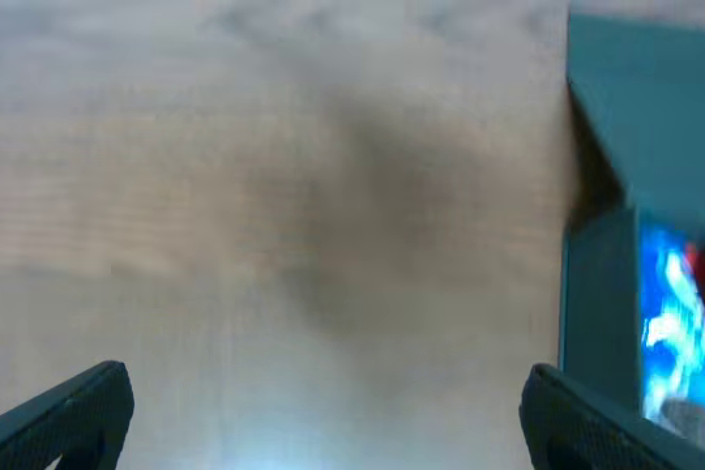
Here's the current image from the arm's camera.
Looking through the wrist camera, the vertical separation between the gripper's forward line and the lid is 3.8 centimeters up.
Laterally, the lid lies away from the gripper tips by 29.7 centimeters right.
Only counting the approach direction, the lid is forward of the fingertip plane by 33.5 centimeters.
